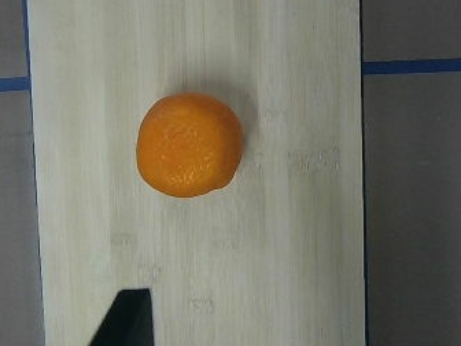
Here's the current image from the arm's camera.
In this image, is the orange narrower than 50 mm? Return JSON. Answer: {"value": false}
